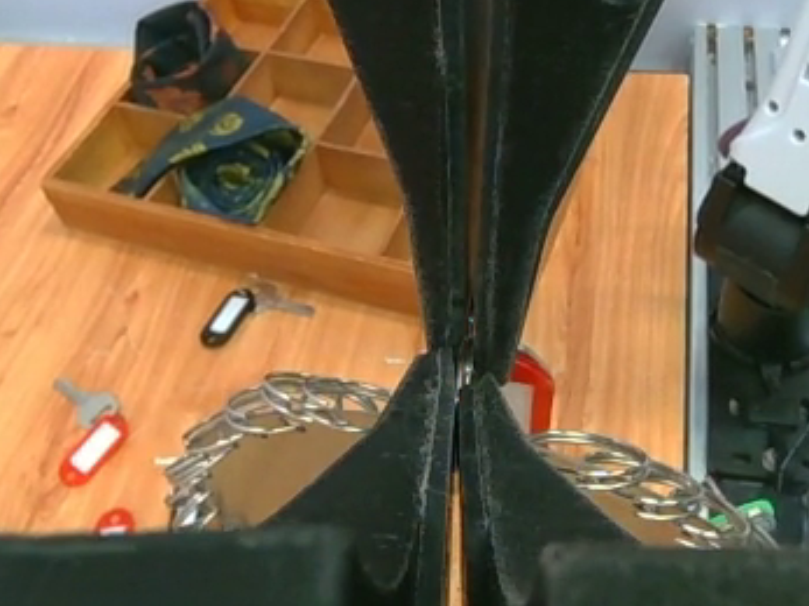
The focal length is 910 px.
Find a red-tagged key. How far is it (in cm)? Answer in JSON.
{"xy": [101, 441], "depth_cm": 54.4}
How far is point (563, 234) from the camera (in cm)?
63.1
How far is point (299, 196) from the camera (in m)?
0.629
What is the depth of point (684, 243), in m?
0.619
